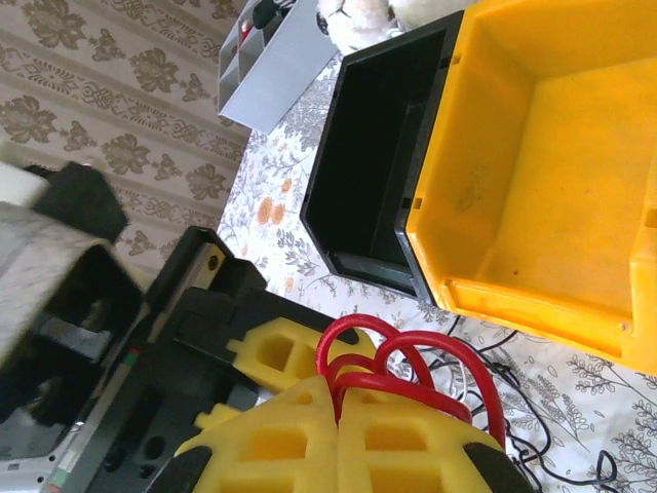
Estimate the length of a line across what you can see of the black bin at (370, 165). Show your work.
Physical size: about 18.1 cm
Edges: (365, 282), (387, 41)
Apparent size = sqrt((387 - 365)^2 + (282 - 41)^2) = 242 px
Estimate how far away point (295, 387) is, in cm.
8.4
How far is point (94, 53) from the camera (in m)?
0.581
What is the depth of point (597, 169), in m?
0.230
